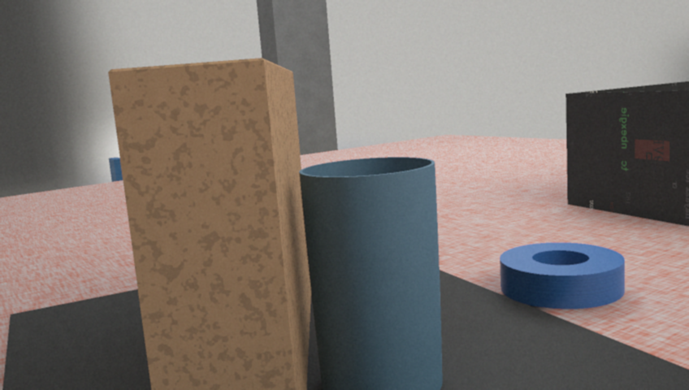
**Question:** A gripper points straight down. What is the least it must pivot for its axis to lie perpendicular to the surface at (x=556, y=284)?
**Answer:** 90 deg

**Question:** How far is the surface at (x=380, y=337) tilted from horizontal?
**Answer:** 89 deg

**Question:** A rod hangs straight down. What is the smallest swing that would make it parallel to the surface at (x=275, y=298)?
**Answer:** 0 deg

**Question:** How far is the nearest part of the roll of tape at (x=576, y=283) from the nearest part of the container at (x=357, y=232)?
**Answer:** 91 mm

